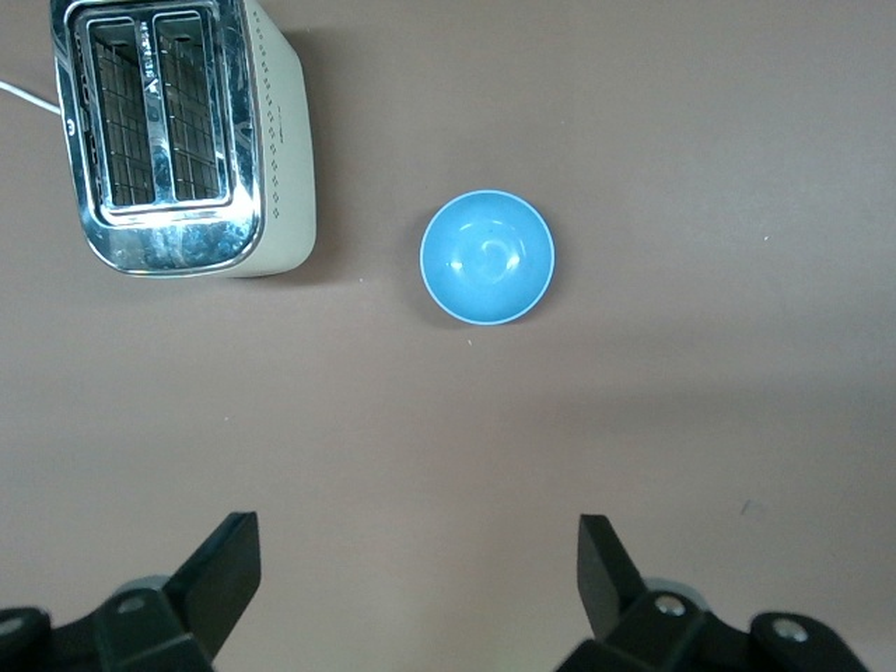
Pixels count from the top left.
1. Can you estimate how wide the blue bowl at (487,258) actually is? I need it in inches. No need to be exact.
Roughly 5 in
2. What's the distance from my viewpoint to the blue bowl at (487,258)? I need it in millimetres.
Roughly 580 mm
